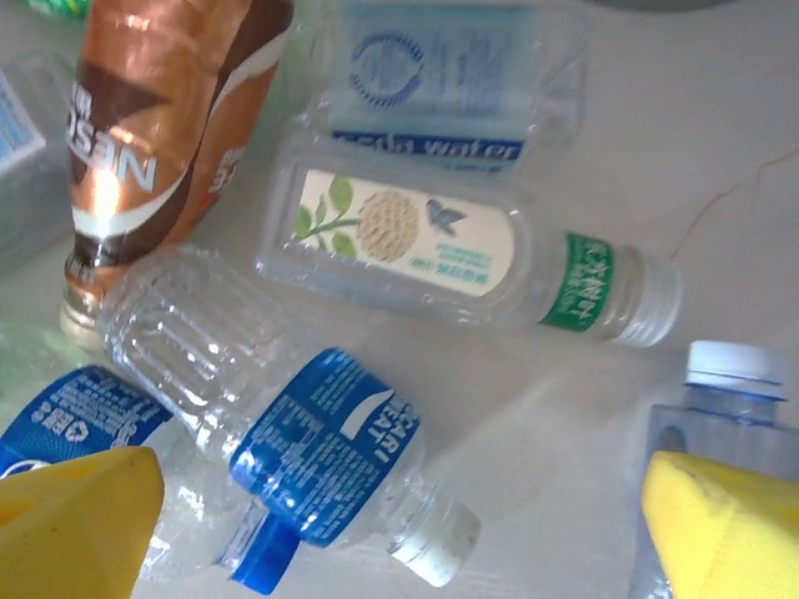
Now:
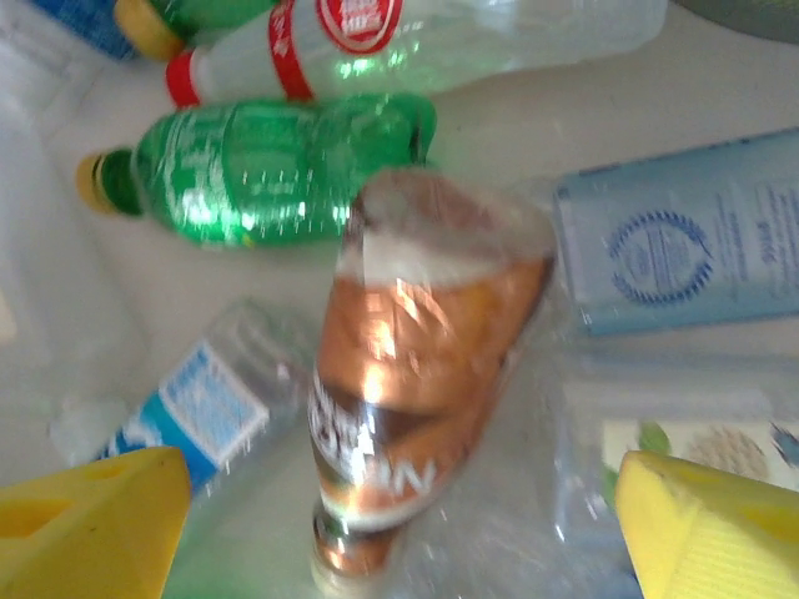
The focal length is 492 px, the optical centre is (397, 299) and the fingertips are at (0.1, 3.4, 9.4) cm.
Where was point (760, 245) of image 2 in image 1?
[458, 71]
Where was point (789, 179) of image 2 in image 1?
[489, 31]
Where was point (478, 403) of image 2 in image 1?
[192, 96]
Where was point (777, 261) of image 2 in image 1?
[465, 84]
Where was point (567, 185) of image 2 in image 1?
[339, 8]
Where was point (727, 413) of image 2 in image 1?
[401, 184]
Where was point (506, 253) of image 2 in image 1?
out of view
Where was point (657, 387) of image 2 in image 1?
[358, 159]
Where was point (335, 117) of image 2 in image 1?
out of view
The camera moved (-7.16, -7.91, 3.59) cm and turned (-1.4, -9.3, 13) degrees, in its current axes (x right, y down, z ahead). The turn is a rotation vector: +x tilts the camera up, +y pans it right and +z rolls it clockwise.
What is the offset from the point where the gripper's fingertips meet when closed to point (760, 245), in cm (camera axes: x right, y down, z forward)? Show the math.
Match in image 1: (458, 71)
Lens distortion: small
Without the rotation = (458, 71) rotated by (1.4, 9.3, -13) degrees = (485, 33)
Parallax in x = 485 − 760 = -275 px
Pixels from centre = 485 − 397 = 88 px
Depth = (focal length × move right − pixels from centre × move ahead) / parallax = (492 × (-7.16) − 88 × 3.59) / (-275) = (-3522.72 − 315.92) / (-275) = -3838.64 / (-275) = 14.0 cm
Right of the camera ≈ 10.5 cm
Down from the camera ≈ -1.6 cm
From the fingertips = (right, down, depth) − fingertips = (10.5, -1.6, 14.0) − (0.1, 3.4, 9.4) = (10.4, -5.0, 4.6) cm
Is that point where the fingertips would close? no
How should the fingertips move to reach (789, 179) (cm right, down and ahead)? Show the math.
Match in image 1: (489, 31)
Lens distortion: small
Without the rotation = (489, 31) rotated by (1.4, 9.3, -13) degrees = (508, -18)
Parallax in x = 508 − 789 = -281 px
Pixels from centre = 508 − 397 = 111 px
Depth = (focal length × move right − pixels from centre × move ahead) / parallax = (492 × (-7.16) − 111 × 3.59) / (-281) = (-3522.72 − 398.49) / (-281) = -3921.21 / (-281) = 14.0 cm
Right of the camera ≈ 11.3 cm
Down from the camera ≈ -3.5 cm
From the fingertips = (right, down, depth) − fingertips = (11.3, -3.5, 14.0) − (0.1, 3.4, 9.4) = (11.2, -6.9, 4.6) cm
Is that point where the fingertips would close? no
